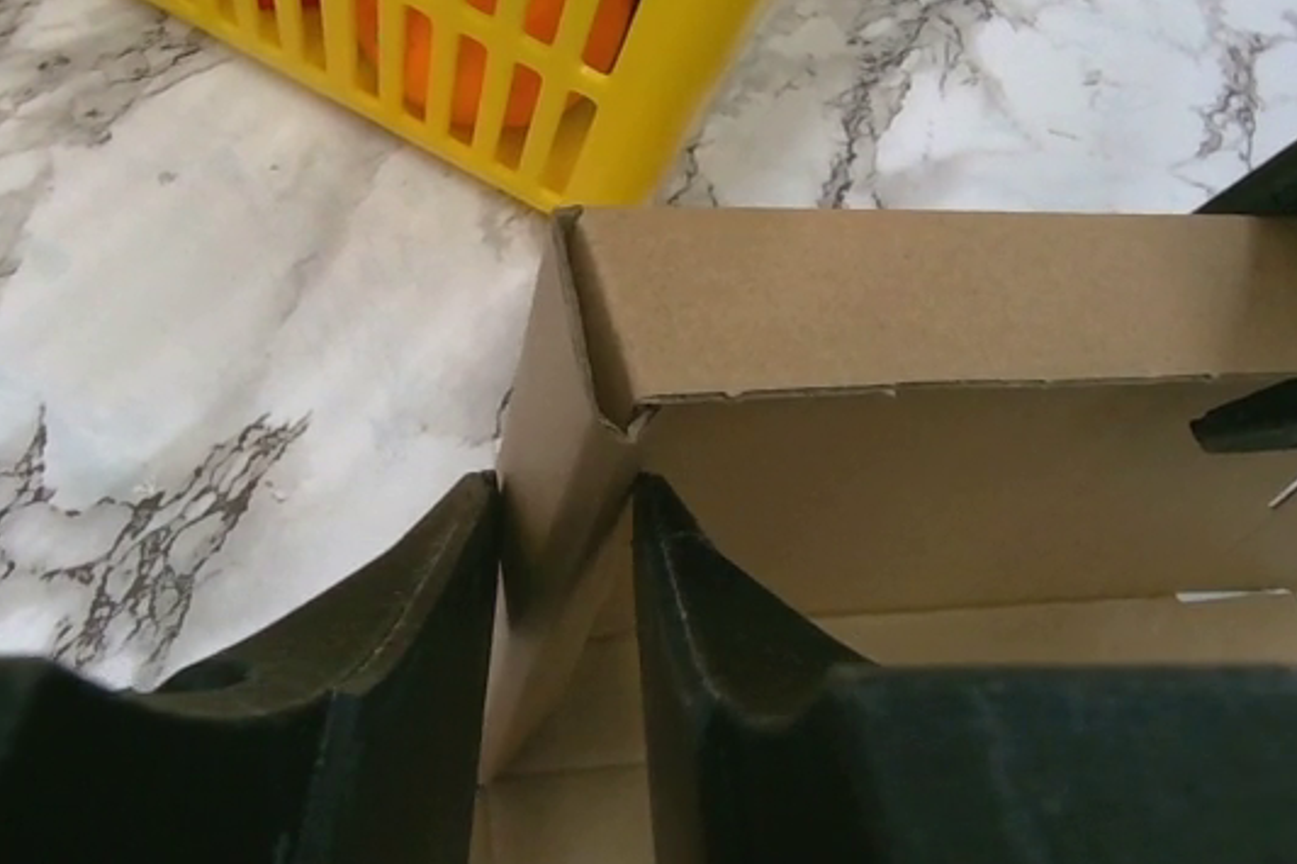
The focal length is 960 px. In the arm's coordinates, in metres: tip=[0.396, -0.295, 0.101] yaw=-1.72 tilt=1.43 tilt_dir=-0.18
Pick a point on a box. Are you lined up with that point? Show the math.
Box: at (921, 419)
Going straight down, the gripper lands at: (564, 496)
Error right in the image ≈ 0.061 m
Error up in the image ≈ 0.017 m
Image right, in the arm's axes = (cos(yaw), sin(yaw)) = (cos(-1.72), sin(-1.72)) = (-0.149, -0.989)
Image up, in the arm's axes = (-sin(yaw), cos(yaw)) = (0.989, -0.149)
Move = error right * image right + error up * image up = 0.061 * (-0.149, -0.989) + 0.017 * (0.989, -0.149) = (0.008, -0.063) m
New position = tip + move = (0.396, -0.295) + (0.008, -0.063) = (0.404, -0.358) m
Length of the move = sqrt(0.008^2 + (-0.063)^2) = 0.064 m
Lined up (within 0.02 m)? 0.064 >= 0.02, so no
